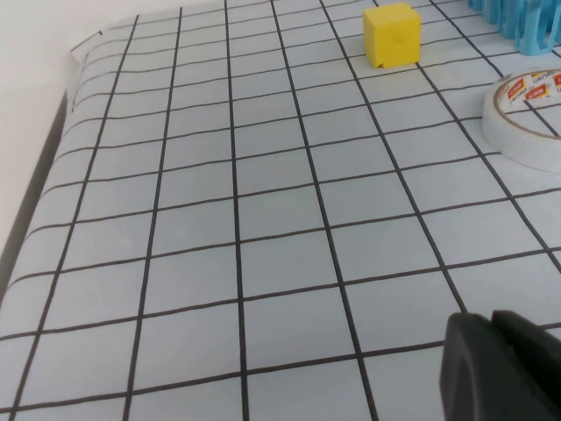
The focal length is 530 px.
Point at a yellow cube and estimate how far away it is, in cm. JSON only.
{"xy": [392, 25], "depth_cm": 43.2}
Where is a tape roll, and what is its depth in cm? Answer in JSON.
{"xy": [536, 149], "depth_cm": 32.3}
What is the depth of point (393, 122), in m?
0.393
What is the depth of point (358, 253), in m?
0.291
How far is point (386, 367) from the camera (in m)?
0.234
